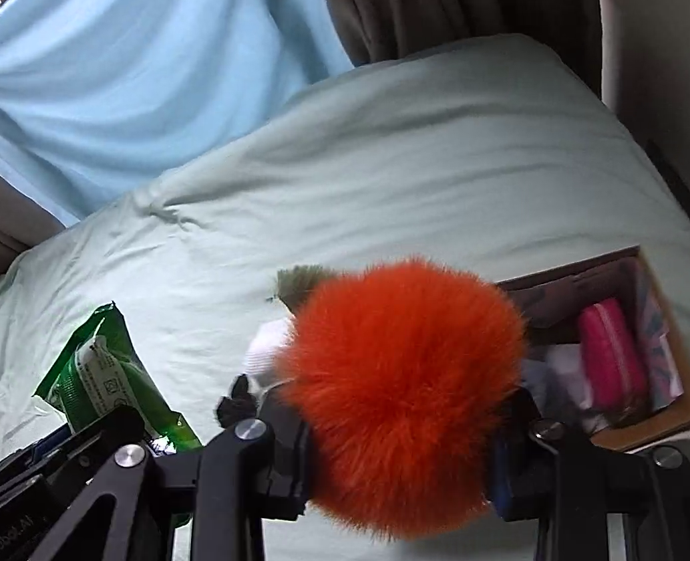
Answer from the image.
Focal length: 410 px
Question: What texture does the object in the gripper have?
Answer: It has a fluffy, fur-like texture.

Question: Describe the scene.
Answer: A black gripper holds a fluffy orange-red ball above a pale green, wrinkled sheet. A green packet lies to the left, and an open cardboard box with a pink pouch and other items is on the right. Light blue fabric hangs in the background.

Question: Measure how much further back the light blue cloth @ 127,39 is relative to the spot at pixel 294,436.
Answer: Approx. 26.7 in

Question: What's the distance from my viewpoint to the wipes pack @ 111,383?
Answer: Approx. 6.0 in

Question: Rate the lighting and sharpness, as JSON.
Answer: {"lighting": "dim and uneven", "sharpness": "slightly soft"}

